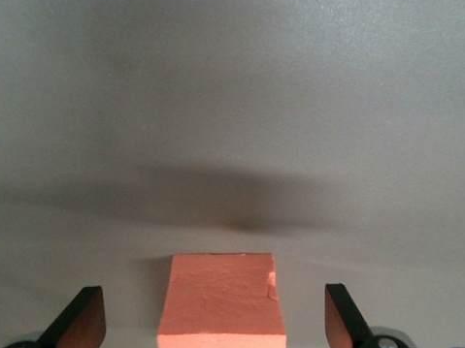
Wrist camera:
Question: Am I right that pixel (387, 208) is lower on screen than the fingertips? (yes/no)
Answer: no

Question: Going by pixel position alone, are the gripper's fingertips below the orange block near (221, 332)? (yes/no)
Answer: no

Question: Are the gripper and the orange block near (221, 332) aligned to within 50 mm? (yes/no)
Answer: yes

